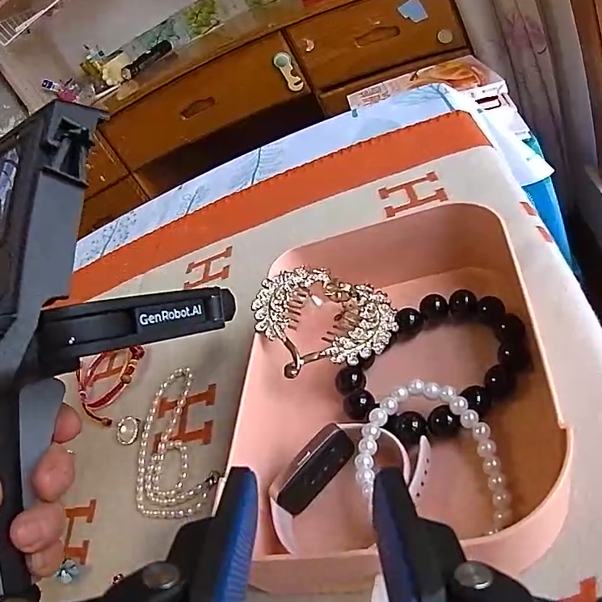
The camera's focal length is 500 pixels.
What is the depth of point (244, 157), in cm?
53.9
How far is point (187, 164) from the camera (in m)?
1.152
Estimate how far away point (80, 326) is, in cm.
16.4
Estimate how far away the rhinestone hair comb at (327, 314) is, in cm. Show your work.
Real size: about 7.0 cm
Edges: (255, 331), (389, 301)
Size in the image = sqrt((389 - 255)^2 + (331 - 301)^2) = 137 px
Depth = focal length * real size / size in the image = 500 * 7.0 / 137 = 25.5 cm
